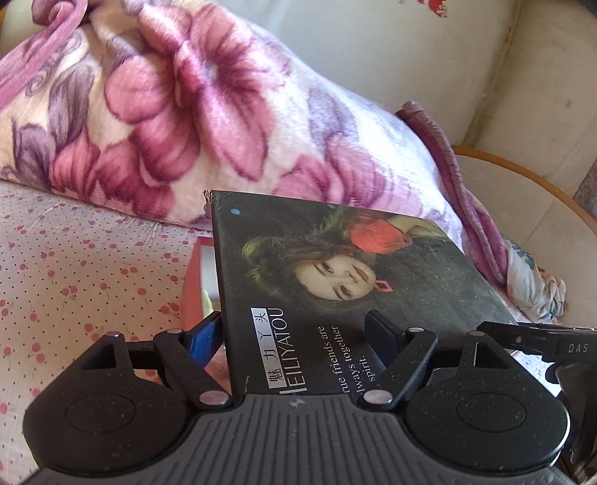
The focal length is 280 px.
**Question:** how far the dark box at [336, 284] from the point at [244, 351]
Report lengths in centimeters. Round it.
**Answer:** My estimate is 7 cm.

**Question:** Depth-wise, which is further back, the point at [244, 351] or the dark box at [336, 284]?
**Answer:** The dark box at [336, 284] is the farther one.

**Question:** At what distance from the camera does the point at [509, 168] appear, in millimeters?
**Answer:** It's roughly 1092 mm from the lens.

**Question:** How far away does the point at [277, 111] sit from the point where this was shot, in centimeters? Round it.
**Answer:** 44 cm from the camera.

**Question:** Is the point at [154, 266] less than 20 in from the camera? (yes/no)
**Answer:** Yes

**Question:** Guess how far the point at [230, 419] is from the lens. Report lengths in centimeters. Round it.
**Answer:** Its depth is about 5 cm.

